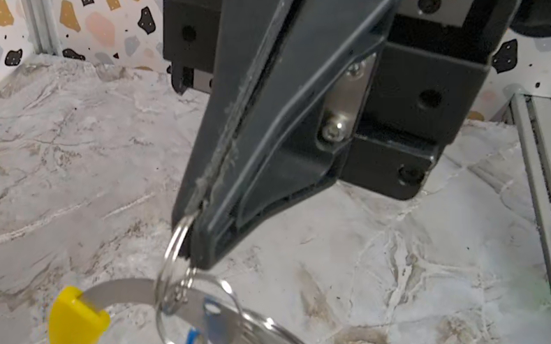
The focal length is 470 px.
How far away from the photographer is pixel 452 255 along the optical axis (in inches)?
20.26

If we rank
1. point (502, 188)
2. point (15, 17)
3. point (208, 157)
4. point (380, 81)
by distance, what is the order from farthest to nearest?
1. point (15, 17)
2. point (502, 188)
3. point (380, 81)
4. point (208, 157)

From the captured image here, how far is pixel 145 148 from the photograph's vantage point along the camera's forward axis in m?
0.586

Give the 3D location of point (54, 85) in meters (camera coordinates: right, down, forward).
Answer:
(-0.343, -0.127, 0.672)

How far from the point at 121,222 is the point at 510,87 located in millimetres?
550

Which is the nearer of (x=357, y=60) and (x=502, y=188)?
(x=357, y=60)

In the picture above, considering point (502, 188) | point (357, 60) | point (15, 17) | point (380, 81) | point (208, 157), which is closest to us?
point (208, 157)

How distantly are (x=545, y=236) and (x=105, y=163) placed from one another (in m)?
0.471

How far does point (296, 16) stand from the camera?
0.127 meters

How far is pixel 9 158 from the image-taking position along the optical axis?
0.545 metres

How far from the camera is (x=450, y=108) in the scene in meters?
0.161

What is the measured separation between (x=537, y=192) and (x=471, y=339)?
0.697 ft

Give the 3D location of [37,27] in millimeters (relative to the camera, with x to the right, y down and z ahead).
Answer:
(-422, -242, 762)

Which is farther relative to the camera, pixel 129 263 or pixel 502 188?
pixel 502 188

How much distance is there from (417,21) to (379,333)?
0.336 metres

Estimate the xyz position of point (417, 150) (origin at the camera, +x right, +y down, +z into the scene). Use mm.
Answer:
(42, -6, 165)

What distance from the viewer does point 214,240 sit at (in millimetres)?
107

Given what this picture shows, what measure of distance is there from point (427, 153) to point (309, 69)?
6.2 cm

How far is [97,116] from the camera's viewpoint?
0.626 meters

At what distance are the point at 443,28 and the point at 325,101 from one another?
0.125 feet

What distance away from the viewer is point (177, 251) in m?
0.105

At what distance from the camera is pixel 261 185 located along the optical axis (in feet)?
0.437

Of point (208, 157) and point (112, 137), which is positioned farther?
point (112, 137)
